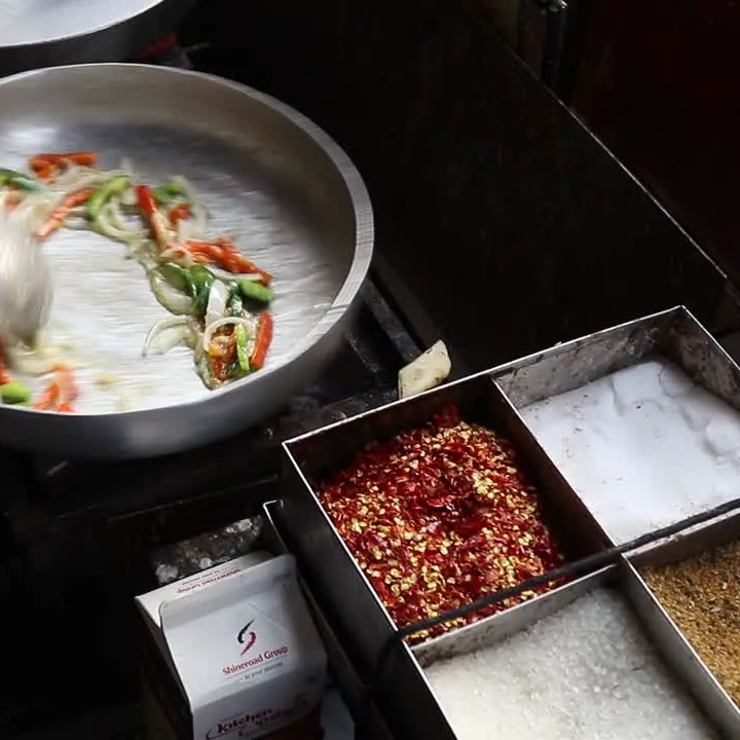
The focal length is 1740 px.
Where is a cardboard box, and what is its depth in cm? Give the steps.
Position in the image: (235, 650)
Endpoints: (232, 561), (239, 738)
Size in the image = sqrt((239 - 232)^2 + (738 - 561)^2) = 177 px
True size: about 8.9 cm
Depth = focal length * true size / size in the image = 1740 * 8.9 / 177 = 87.5 cm
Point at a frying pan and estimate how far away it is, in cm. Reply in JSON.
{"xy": [89, 268], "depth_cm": 109.7}
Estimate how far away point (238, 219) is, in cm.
113.8
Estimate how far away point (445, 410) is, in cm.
92.8
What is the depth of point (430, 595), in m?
0.87
